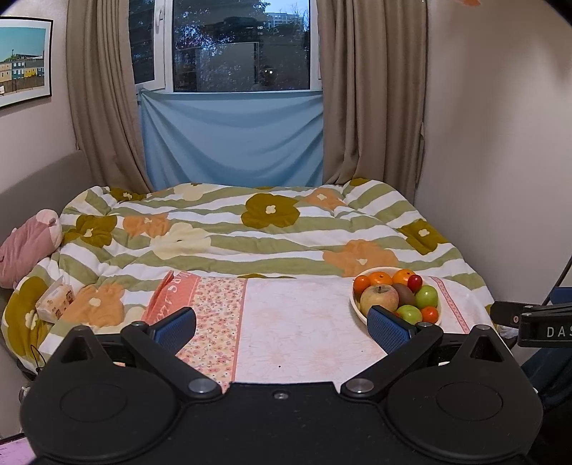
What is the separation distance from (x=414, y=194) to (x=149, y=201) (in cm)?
163.9

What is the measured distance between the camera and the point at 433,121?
123.7 cm

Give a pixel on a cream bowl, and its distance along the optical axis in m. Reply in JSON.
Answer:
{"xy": [353, 304], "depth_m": 0.474}

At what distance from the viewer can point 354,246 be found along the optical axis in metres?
1.01

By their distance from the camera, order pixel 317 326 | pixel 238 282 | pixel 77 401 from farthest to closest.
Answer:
pixel 238 282, pixel 317 326, pixel 77 401

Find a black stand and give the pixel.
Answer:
(528,322)

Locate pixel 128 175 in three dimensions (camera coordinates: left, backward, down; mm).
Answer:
(969, -1442, -463)

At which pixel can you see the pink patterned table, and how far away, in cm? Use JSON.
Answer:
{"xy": [296, 322], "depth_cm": 48.6}

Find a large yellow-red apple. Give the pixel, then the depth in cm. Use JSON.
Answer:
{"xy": [378, 297], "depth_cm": 44.4}

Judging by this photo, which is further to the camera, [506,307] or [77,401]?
[506,307]

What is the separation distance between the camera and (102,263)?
2.948 feet

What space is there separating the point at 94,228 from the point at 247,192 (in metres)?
0.76

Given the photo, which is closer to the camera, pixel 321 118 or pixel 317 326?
pixel 317 326

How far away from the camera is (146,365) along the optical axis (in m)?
0.07

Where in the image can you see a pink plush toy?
(26, 246)

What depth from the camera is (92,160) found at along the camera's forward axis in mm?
1321

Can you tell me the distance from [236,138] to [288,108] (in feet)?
1.23

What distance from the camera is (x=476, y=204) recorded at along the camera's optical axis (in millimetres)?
1012

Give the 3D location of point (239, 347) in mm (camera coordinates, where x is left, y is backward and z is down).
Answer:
(73, -435, 170)

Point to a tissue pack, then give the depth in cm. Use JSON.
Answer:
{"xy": [55, 298], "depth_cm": 61.4}

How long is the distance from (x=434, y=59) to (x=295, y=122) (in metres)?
0.97

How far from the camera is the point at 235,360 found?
1.355 feet

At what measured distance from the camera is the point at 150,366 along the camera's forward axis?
69mm
